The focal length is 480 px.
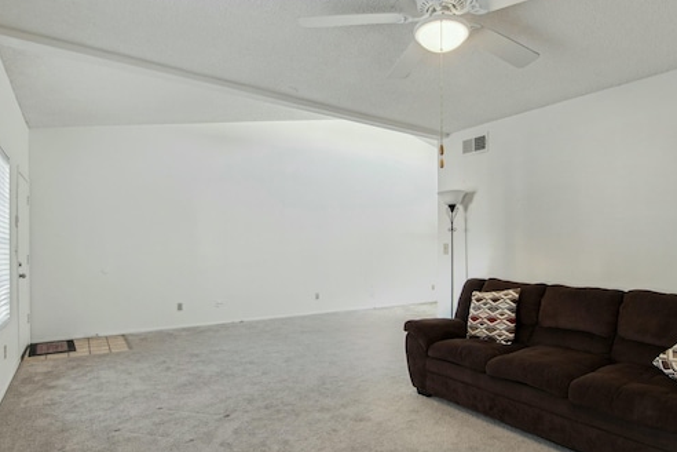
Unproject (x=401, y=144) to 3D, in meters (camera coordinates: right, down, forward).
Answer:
(1.14, -1.48, 8.69)

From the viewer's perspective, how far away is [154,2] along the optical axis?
2.50 metres

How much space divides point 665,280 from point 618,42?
1654 millimetres

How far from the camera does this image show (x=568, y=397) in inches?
104

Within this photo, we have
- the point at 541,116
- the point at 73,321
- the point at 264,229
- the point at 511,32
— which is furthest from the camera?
the point at 264,229

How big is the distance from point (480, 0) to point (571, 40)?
116cm

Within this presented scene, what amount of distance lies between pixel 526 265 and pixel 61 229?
5474 millimetres

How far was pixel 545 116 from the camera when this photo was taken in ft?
13.5

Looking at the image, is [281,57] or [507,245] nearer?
[281,57]

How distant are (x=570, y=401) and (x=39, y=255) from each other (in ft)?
19.8

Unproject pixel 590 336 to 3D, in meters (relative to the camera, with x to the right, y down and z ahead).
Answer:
(1.75, 0.77, 3.22)

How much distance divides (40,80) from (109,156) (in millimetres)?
2086

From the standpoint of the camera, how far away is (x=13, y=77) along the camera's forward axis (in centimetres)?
434

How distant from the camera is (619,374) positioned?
8.74 feet

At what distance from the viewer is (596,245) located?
3688mm

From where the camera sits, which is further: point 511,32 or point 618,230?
point 618,230

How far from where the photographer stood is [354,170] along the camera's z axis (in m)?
8.26

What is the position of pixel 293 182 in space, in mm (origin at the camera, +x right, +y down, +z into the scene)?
(-691, -684, 7720)

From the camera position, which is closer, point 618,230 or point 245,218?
point 618,230

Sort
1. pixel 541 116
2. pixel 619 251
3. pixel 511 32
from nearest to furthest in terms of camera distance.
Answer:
pixel 511 32 < pixel 619 251 < pixel 541 116

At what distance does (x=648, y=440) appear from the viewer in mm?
2313

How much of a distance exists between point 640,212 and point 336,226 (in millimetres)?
5188

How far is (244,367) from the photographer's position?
4.74 m
